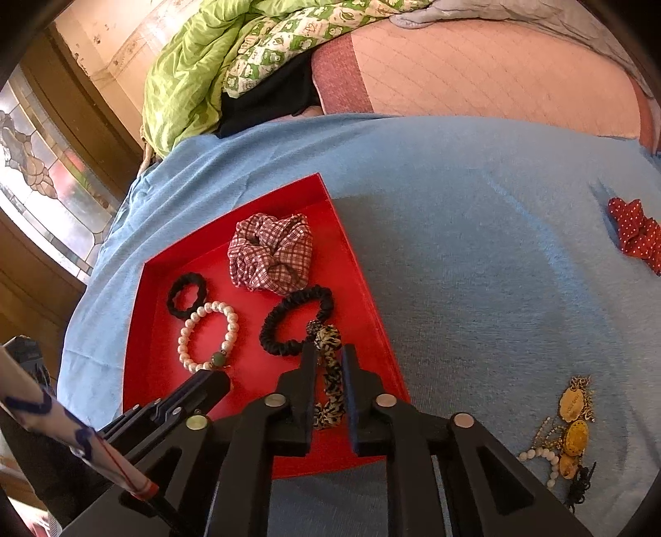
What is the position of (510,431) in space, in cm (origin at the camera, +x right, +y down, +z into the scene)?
(11.2, 8.9, 10.4)

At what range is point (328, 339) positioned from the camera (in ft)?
0.445

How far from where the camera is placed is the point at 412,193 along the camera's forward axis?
0.744 feet

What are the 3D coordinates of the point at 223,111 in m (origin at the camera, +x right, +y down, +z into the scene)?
(-0.235, -0.398, 0.446)

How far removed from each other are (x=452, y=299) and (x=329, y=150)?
0.268 metres

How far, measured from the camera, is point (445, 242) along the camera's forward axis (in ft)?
0.616

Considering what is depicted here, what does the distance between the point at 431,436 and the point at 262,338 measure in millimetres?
141

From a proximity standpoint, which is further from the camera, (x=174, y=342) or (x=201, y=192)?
(x=201, y=192)

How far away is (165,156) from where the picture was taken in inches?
19.37

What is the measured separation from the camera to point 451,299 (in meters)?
0.163

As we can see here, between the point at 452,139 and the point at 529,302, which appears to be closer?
the point at 529,302

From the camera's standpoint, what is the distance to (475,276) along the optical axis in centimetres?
16.5

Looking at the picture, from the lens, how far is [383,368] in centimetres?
15.3

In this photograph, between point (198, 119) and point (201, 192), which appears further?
point (198, 119)

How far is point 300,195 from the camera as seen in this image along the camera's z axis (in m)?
0.244

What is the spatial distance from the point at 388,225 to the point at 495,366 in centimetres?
14.5

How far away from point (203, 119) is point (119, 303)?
426 millimetres
